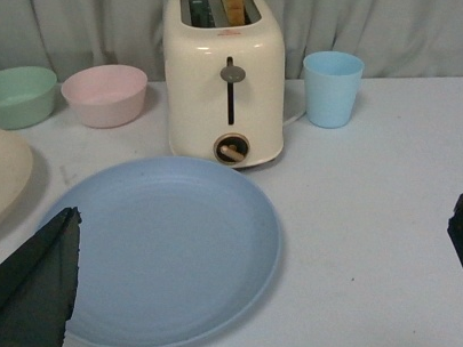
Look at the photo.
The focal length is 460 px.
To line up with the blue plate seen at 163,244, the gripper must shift left.
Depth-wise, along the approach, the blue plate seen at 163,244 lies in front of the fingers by 23.0 cm.
